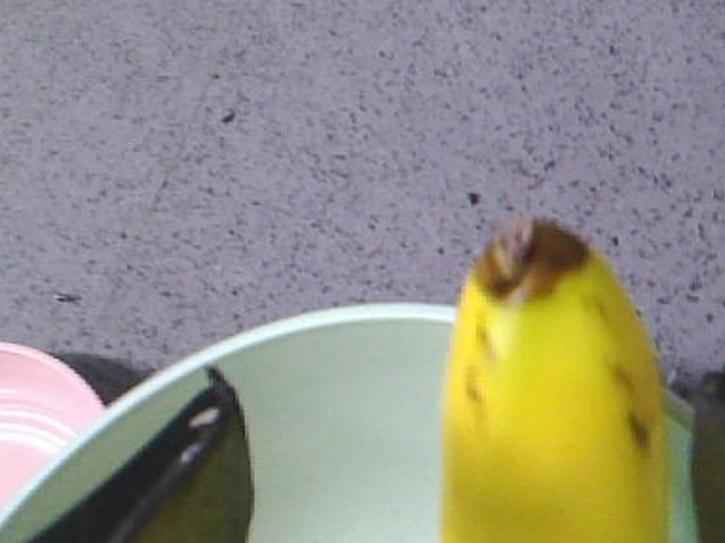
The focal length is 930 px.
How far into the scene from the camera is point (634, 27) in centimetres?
32.4

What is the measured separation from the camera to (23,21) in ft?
1.687

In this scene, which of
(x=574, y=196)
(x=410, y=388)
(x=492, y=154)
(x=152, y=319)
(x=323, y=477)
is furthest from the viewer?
(x=152, y=319)

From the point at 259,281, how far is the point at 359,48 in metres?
0.111

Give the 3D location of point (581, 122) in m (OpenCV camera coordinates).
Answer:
(0.076, -0.051, 0.314)

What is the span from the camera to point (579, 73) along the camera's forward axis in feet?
1.068

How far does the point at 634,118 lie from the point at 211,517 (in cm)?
24.0

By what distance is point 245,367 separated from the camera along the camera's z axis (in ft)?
0.669

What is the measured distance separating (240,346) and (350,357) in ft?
0.077

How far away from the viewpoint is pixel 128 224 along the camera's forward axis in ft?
1.281

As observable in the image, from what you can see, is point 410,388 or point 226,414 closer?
point 226,414

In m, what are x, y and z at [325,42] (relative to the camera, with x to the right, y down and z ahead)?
(-0.016, -0.098, 0.396)

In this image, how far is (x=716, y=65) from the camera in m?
0.301

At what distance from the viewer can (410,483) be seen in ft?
0.726

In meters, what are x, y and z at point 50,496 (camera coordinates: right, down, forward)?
(-0.065, 0.047, 0.210)

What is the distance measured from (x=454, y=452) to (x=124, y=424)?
4.18 inches

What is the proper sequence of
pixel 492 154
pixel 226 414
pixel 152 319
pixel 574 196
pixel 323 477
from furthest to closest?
pixel 152 319 → pixel 492 154 → pixel 574 196 → pixel 323 477 → pixel 226 414

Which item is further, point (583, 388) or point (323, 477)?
point (323, 477)

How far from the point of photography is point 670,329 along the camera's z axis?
264 millimetres

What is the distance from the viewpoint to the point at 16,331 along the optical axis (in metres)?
0.386

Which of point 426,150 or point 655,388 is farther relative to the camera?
point 426,150

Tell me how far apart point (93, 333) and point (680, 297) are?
0.217 meters
